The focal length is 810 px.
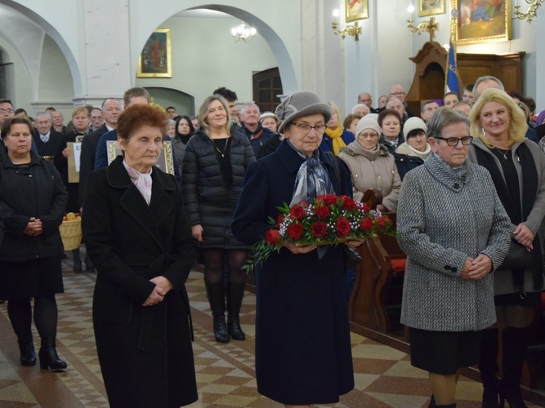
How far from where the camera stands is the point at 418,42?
48.6 feet

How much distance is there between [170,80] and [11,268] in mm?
17332

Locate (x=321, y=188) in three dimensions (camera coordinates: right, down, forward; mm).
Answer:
(215, -70, 3545)

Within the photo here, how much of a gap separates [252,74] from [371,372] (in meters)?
17.8

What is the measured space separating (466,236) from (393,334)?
2.42 m

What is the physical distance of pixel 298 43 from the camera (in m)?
15.7

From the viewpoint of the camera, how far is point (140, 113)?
3515mm

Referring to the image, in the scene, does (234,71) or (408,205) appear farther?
(234,71)

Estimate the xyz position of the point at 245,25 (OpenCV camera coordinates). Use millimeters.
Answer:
(-679, -4499, 20384)

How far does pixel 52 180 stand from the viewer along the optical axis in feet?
17.6

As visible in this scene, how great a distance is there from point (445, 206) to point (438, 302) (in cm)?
44

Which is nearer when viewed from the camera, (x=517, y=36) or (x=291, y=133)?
(x=291, y=133)

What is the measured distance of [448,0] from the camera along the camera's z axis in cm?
1396

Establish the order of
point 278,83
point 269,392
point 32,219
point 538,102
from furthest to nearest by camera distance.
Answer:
point 278,83 → point 538,102 → point 32,219 → point 269,392

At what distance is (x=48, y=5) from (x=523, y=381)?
37.4 feet

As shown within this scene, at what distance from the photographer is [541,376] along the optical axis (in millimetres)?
4779

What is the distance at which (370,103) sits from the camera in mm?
12062

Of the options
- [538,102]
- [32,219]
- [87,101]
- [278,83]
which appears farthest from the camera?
[278,83]

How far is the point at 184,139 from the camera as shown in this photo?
9747 millimetres

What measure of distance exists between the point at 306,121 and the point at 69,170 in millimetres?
5952

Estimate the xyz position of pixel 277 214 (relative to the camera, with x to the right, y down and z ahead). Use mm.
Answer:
(22, 45, 3566)

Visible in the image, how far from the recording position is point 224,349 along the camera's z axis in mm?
5778

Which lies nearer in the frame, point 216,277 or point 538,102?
point 216,277
